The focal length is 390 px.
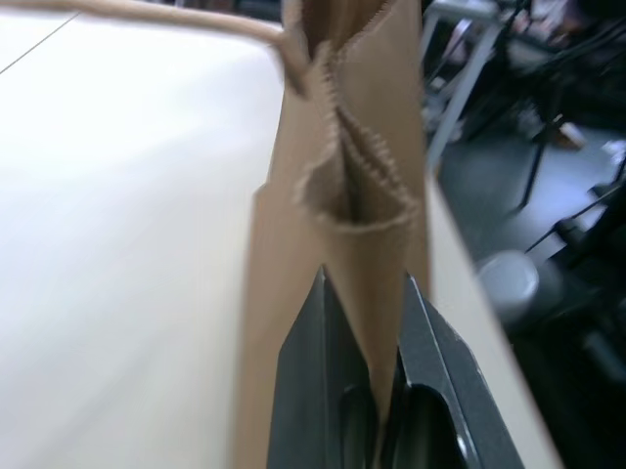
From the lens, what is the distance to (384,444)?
2.46 inches

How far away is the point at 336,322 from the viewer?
0.066 m

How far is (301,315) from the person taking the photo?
7.6 centimetres

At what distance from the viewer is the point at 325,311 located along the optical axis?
0.068 metres

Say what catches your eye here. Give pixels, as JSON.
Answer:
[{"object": "folded paper", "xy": [352, 146]}]

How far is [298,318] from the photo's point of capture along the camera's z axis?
0.251 feet

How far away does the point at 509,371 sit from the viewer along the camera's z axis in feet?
0.721

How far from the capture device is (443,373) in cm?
6.2

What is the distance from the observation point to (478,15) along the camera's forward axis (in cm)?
95.7
